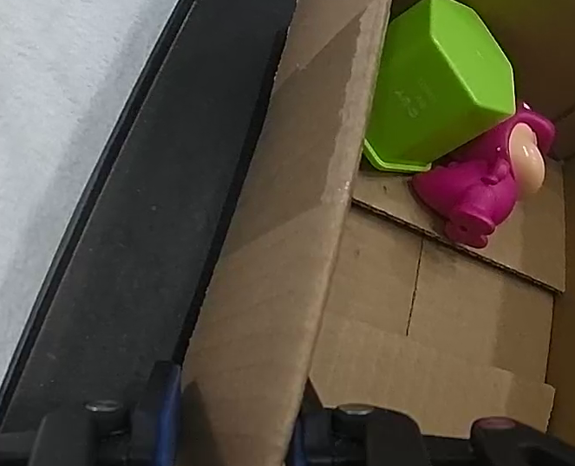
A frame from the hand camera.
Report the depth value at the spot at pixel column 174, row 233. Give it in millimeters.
213 mm from the camera.
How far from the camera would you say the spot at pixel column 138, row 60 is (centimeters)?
Around 22.9 cm.
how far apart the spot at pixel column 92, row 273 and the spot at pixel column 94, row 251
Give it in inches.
They're about 0.3 in apart.
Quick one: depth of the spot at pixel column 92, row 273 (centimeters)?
Close to 19.8 cm.
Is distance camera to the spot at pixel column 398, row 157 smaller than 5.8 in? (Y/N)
N
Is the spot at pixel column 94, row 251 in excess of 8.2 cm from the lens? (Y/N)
Y
